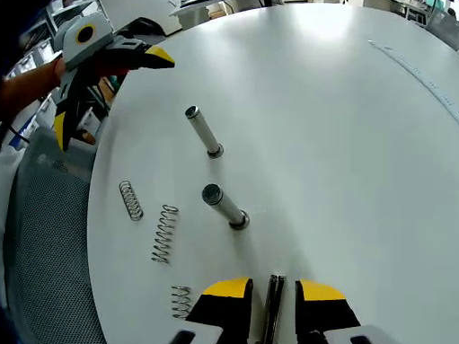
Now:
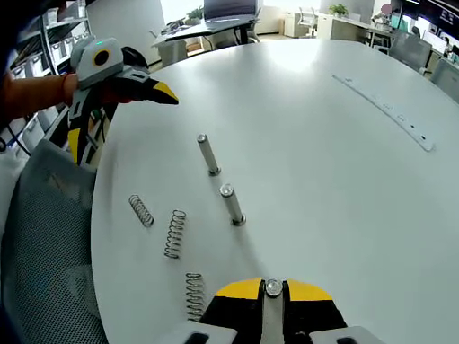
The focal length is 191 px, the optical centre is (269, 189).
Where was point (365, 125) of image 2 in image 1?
[409, 103]
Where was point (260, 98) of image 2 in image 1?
[282, 60]
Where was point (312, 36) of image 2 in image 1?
[343, 5]
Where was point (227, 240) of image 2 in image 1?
[225, 246]
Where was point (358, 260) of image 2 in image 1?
[386, 288]
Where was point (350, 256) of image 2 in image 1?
[378, 282]
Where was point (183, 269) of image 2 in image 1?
[172, 276]
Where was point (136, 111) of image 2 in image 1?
[143, 81]
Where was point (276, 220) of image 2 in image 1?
[289, 225]
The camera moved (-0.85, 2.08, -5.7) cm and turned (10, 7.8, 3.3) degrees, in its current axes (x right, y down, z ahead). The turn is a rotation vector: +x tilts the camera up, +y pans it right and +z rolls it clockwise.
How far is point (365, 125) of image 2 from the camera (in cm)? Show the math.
In image 1: (409, 103)
Lens distortion: too large to triangulate
Depth: about 28.9 cm
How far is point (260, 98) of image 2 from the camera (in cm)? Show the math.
In image 1: (282, 60)
Lens distortion: too large to triangulate
Depth: about 33.2 cm
